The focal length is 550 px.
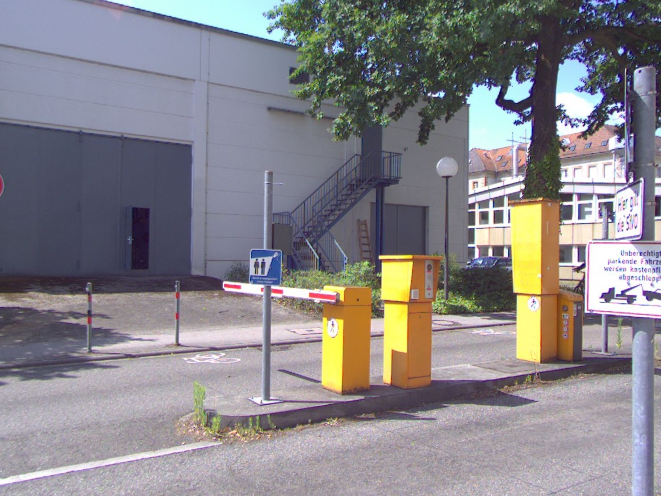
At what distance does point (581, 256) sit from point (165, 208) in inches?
644

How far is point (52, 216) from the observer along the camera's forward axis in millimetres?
15506

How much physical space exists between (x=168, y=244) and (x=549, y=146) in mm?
11785

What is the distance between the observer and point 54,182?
51.1 feet

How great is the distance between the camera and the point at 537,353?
7.60m

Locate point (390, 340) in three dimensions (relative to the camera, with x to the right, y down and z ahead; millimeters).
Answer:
(628, 948, 5978)

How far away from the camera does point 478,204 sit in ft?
135

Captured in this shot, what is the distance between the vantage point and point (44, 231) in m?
15.4

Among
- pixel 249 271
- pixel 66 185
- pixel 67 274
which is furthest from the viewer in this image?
pixel 66 185

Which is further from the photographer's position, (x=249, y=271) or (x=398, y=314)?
(x=398, y=314)

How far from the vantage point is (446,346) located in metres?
9.22

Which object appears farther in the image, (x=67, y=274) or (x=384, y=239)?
(x=384, y=239)

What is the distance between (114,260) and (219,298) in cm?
517

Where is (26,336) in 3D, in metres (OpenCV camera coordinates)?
(-5.12, 1.43, 8.93)

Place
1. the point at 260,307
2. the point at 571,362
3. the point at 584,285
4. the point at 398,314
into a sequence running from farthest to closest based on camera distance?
the point at 260,307, the point at 571,362, the point at 398,314, the point at 584,285

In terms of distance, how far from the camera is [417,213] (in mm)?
23838

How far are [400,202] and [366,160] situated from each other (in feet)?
8.11

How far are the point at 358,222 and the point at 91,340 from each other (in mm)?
14160

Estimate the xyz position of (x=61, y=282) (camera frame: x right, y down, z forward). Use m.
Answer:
(-6.84, 0.85, 13.54)

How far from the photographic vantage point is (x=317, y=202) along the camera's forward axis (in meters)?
20.8

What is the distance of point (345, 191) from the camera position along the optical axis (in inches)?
827

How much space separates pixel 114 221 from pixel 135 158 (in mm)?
2015
